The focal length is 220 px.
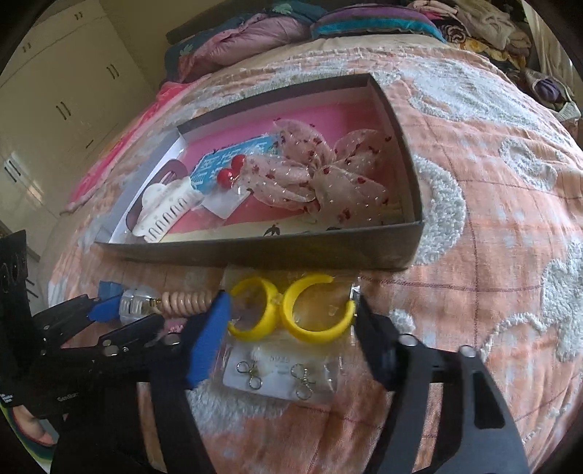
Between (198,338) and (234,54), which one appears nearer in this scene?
(198,338)

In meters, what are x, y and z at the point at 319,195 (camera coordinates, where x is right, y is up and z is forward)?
(0.016, 0.024, 0.122)

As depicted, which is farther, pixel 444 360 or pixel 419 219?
pixel 419 219

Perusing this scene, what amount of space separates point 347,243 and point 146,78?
3.20 metres

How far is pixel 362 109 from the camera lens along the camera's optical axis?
210 millimetres

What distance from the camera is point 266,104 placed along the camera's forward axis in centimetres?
25.5

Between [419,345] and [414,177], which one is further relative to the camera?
[414,177]

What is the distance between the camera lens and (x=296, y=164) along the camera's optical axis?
0.14 meters

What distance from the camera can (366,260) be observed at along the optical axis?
10.9 centimetres

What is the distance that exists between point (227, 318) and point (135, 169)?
1.405ft

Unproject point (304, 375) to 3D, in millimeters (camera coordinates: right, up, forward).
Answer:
(7, -65, 93)

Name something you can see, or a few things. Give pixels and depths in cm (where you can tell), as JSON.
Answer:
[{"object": "spotted fabric bow", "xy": [321, 179], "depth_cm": 12.3}, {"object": "small earring card", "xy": [280, 368], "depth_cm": 9.8}, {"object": "yellow hoop earrings", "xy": [288, 310]}]

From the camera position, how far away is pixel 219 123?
286mm

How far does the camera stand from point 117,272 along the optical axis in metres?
0.20

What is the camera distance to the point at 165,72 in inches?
38.01

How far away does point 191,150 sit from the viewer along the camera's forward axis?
0.29m

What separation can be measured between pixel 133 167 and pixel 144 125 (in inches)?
17.93

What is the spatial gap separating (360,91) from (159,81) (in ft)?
9.60
